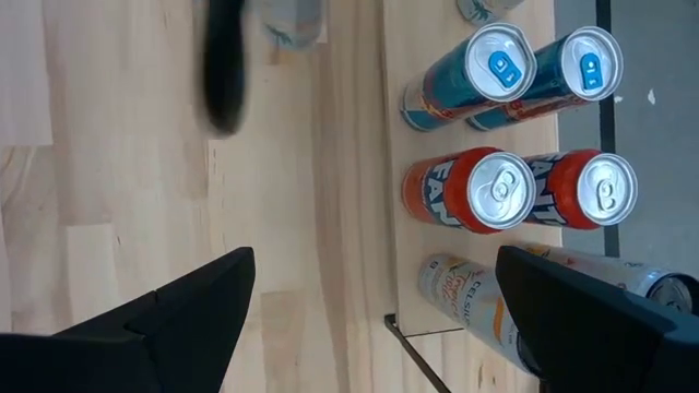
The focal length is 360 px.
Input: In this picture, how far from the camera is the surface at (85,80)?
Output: 0.345 m
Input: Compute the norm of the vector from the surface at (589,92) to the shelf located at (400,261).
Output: 0.218 m
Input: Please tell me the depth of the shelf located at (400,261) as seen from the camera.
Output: 0.368 m
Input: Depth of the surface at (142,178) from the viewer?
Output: 0.357 m
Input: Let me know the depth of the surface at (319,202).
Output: 0.393 m
